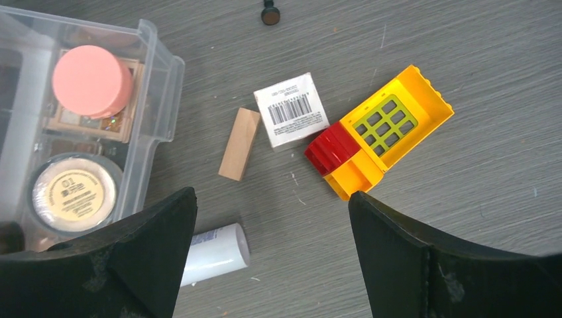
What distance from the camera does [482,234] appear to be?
0.970 feet

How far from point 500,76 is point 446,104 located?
8.8 cm

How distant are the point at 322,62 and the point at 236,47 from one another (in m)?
0.098

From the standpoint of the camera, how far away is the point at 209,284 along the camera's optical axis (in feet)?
1.002

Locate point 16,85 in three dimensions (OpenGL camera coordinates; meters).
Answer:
(-0.232, 0.069, -0.253)

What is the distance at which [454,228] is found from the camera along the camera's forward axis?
29.8cm

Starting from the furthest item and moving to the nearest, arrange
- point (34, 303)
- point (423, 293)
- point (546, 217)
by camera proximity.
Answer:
point (546, 217)
point (423, 293)
point (34, 303)

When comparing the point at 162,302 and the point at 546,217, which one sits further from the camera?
the point at 546,217

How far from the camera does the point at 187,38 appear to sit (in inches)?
12.84

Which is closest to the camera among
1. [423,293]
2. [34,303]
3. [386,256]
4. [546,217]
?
[34,303]

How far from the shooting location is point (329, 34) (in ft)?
1.046

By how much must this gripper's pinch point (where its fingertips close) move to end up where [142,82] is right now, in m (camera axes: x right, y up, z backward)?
(-0.088, 0.072, -0.044)

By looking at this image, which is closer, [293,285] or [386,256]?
[386,256]

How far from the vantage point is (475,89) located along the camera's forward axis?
1.007 ft

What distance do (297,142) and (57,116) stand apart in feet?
0.694

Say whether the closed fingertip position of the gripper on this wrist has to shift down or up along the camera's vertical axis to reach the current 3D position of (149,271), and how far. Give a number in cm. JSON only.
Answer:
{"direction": "down", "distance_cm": 1.8}

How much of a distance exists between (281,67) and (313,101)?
7.7cm

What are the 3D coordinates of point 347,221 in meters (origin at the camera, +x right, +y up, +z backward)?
(0.074, -0.063, -0.303)

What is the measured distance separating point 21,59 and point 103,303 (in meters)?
0.290

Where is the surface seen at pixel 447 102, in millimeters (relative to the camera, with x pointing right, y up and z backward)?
(183, 65, -307)

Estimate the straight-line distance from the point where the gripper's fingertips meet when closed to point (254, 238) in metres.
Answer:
0.171

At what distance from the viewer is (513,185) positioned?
0.977ft

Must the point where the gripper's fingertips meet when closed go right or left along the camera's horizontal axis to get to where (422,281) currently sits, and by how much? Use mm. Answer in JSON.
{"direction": "right", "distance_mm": 42}

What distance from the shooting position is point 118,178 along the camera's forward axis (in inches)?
8.50

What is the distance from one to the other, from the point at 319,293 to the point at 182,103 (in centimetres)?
25.4

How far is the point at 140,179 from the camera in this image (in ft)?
0.700

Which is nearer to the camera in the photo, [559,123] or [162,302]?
[162,302]
